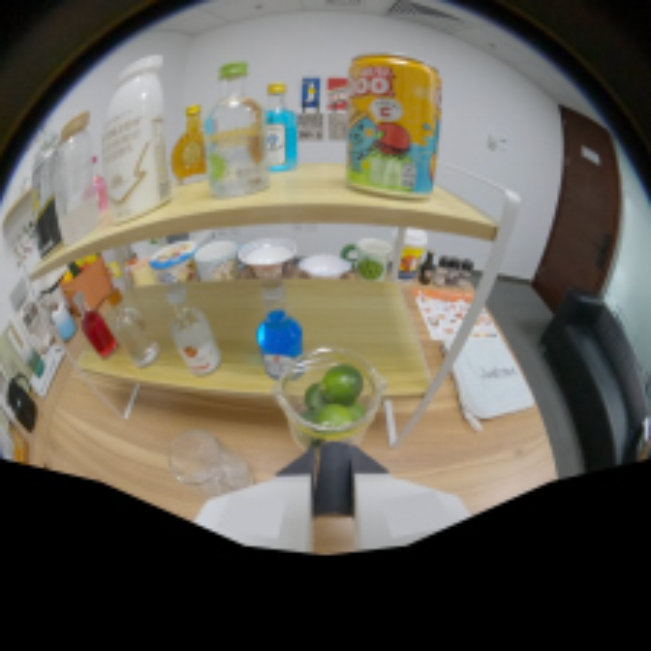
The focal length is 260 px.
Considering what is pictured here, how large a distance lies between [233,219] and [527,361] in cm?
195.0

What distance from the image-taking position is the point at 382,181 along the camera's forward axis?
0.384 feet

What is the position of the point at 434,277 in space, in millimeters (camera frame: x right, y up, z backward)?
(300, 137, -646)

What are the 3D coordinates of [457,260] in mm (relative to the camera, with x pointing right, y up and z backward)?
(362, 184, -612)

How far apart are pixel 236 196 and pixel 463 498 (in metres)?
0.438

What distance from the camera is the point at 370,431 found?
14.21 inches

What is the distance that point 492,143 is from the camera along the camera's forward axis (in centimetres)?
125.3

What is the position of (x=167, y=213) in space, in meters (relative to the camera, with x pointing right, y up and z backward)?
(-0.096, 0.069, -0.120)

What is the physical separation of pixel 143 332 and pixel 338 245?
77.42 inches

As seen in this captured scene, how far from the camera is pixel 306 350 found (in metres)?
0.270

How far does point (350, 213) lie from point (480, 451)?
40.9cm

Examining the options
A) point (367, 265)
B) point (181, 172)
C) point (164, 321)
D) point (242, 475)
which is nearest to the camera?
point (181, 172)

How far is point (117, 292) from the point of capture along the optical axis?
0.620ft

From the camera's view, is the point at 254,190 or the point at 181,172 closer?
the point at 254,190

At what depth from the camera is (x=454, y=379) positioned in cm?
41.9

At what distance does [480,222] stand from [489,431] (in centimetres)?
38.7

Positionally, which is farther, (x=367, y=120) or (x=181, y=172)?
(x=181, y=172)

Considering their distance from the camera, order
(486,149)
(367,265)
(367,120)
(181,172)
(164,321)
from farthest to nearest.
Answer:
1. (486,149)
2. (367,265)
3. (164,321)
4. (181,172)
5. (367,120)

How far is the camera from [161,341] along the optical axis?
0.272 m

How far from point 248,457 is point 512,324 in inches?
83.27

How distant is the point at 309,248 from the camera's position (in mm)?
2063

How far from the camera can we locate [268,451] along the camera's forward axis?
0.333m

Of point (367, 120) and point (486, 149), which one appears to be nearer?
point (367, 120)
